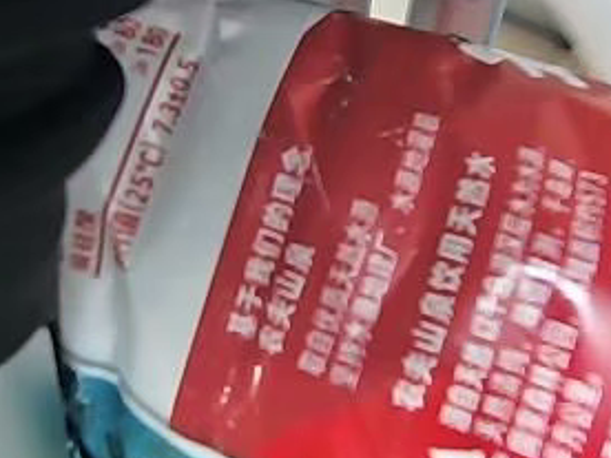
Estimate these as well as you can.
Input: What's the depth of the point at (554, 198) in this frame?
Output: 82 millimeters
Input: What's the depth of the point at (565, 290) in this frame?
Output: 79 millimeters
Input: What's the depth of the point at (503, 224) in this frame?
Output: 81 millimeters
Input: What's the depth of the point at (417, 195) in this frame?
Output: 82 millimeters
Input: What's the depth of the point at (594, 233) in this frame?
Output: 80 millimeters
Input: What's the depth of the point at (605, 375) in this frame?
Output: 76 millimeters
